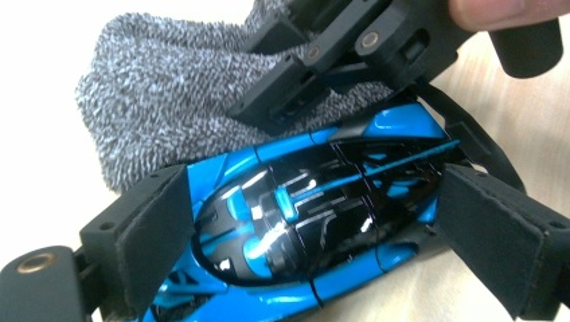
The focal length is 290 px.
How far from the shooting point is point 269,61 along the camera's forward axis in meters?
0.130

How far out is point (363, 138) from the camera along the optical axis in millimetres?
115

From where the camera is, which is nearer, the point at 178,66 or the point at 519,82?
the point at 178,66

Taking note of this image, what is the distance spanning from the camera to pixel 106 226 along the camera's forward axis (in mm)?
60

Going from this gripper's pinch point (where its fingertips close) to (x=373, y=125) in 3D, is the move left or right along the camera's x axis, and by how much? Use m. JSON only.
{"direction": "right", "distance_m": 0.027}

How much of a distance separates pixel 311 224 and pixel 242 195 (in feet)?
0.090

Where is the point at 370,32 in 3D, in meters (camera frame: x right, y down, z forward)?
(0.025, -0.038, 0.085)

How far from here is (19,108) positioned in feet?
0.475

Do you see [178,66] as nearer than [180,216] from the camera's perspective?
No

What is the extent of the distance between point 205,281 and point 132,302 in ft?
0.105

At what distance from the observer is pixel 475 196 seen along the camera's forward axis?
70 millimetres

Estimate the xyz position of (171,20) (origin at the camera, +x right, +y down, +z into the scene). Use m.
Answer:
(-0.054, -0.066, 0.137)

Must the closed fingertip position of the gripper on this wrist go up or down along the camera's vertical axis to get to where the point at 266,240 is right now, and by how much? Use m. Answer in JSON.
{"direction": "down", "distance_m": 0.018}

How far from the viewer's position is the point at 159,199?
0.237 ft

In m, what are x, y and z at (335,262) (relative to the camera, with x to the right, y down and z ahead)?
(0.016, 0.032, 0.093)

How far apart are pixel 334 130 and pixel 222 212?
0.056 meters

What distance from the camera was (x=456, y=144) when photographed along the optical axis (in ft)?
0.384

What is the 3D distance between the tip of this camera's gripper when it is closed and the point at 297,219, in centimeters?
2.5

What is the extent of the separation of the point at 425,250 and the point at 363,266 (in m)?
0.022

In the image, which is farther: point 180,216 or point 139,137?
point 139,137

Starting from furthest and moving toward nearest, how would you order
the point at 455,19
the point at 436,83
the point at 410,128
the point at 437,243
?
the point at 436,83 → the point at 410,128 → the point at 437,243 → the point at 455,19

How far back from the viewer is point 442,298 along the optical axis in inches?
4.56

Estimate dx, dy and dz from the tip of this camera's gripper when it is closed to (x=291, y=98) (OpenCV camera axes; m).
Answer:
(-0.007, -0.032, 0.001)

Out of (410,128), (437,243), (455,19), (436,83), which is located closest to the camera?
(455,19)

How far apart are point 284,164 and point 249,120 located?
27 millimetres

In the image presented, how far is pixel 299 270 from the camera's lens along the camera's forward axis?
9.1cm

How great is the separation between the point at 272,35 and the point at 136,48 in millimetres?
58
